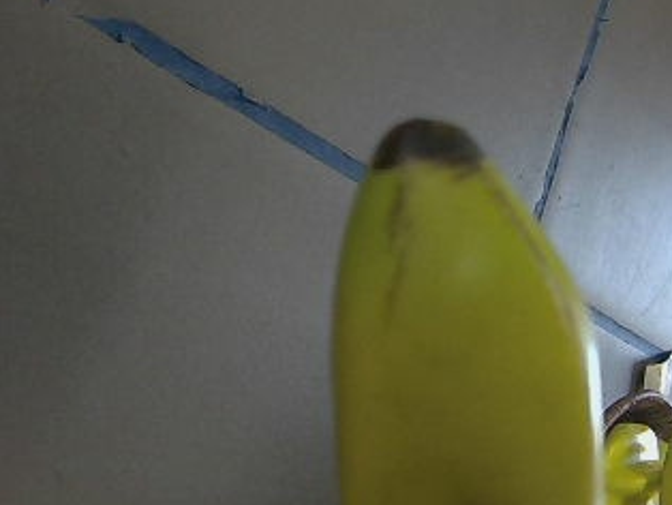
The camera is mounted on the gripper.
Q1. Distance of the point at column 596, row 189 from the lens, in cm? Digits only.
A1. 68.4

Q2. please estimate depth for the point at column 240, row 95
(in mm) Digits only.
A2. 422

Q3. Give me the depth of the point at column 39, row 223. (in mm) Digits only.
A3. 361

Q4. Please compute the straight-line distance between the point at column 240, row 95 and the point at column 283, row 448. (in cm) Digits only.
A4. 17.4

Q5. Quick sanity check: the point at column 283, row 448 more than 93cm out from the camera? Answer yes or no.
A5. no

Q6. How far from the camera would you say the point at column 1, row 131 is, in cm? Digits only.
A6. 34.3

